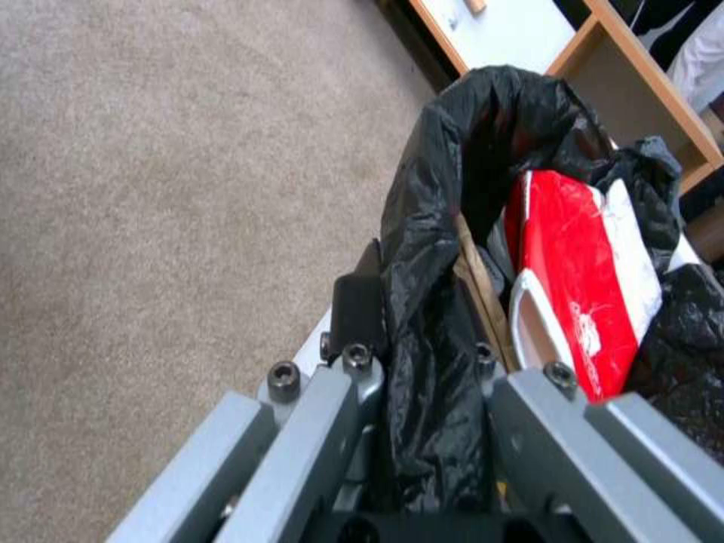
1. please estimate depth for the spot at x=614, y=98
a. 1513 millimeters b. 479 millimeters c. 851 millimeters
c. 851 millimeters
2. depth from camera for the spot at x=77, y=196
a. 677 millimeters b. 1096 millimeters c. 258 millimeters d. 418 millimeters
d. 418 millimeters
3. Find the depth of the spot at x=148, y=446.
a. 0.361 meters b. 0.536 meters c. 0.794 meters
a. 0.361 meters
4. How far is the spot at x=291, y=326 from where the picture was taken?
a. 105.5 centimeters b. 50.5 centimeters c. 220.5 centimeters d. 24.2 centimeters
b. 50.5 centimeters
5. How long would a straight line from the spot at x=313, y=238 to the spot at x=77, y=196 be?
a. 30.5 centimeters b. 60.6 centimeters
a. 30.5 centimeters
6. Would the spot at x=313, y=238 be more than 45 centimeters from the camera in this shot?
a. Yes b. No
a. Yes
